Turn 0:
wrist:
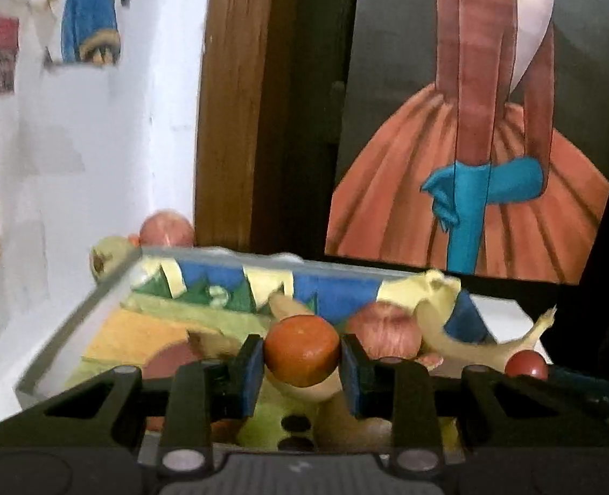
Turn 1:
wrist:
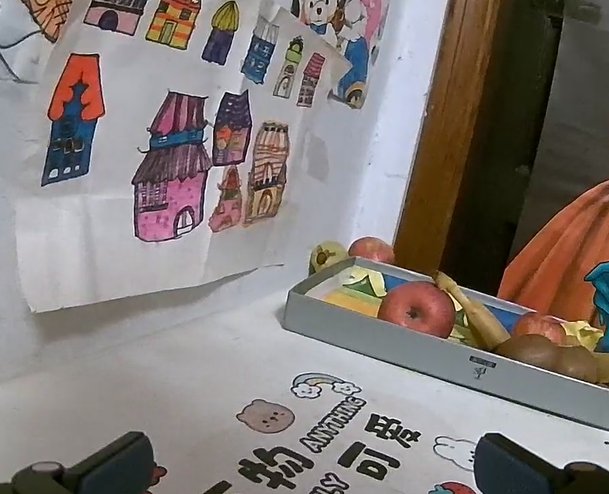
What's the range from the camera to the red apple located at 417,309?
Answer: 43.0 centimeters.
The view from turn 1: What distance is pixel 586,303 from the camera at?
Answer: 85.6 centimeters.
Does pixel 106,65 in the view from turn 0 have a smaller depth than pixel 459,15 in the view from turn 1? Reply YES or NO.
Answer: YES.
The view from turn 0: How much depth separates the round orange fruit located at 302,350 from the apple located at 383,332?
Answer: 14.7 centimeters.
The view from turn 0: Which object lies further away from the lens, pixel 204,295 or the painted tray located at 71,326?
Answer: Pixel 204,295.
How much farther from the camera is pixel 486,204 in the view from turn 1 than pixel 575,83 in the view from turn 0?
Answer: 31.8 centimeters.
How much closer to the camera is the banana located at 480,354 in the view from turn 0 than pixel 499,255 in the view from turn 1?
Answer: 64.2 centimeters.
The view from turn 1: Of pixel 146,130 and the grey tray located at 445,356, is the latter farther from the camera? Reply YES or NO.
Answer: YES.
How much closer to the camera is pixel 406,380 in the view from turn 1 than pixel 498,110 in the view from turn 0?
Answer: 23.4 centimeters.
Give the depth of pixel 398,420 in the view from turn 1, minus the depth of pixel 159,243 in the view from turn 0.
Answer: -10.1 centimeters.
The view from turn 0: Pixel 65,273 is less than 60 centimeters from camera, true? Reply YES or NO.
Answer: YES.
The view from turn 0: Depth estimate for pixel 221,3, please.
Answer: 41.4 centimeters.
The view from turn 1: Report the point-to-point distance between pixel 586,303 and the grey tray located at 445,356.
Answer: 61.4 centimeters.
